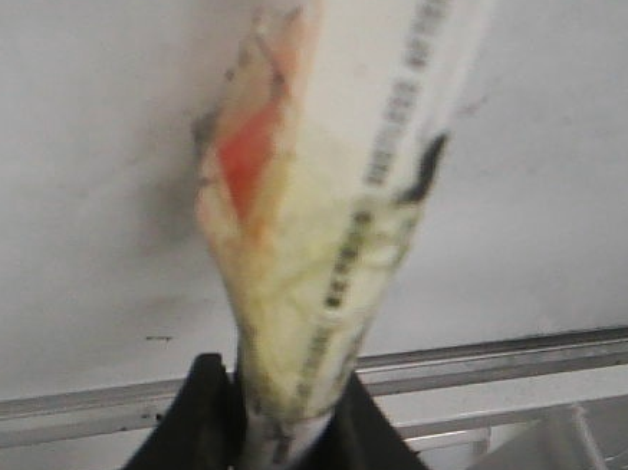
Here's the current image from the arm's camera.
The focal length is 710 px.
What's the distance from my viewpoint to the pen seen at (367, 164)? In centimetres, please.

It's about 7 centimetres away.

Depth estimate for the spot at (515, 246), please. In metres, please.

Somewhere near 0.14 metres.

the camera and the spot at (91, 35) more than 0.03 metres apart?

Yes

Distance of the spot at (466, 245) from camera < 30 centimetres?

Yes

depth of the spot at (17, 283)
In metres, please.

Depth: 0.11 metres.

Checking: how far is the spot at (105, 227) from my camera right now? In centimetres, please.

10 centimetres.

